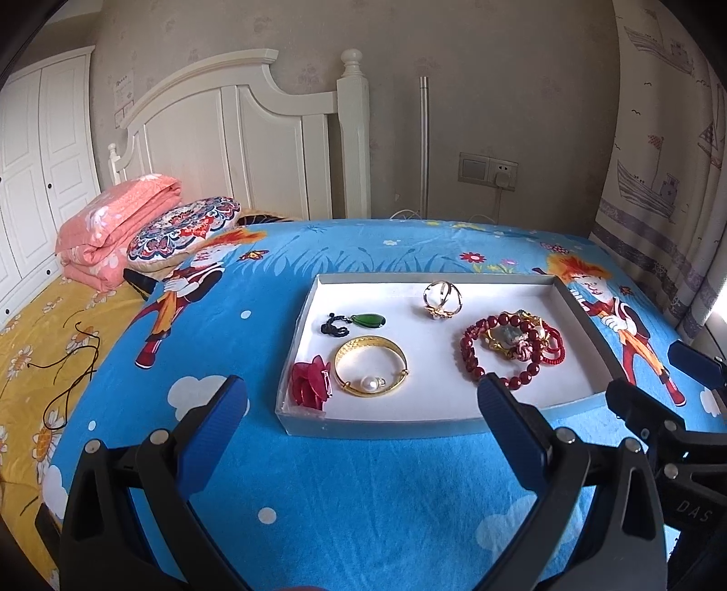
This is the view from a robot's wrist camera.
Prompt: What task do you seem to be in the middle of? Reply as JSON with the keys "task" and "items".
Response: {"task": "handling or sorting items in a shallow box", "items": "jewelry and accessories"}

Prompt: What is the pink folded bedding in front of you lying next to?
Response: A colourful patterned pillow

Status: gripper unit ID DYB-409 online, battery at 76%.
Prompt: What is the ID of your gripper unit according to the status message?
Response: DYB-409

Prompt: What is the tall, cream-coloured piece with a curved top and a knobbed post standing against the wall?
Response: It is the headboard of a bed.

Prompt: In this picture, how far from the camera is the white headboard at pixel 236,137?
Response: roughly 79.1 cm

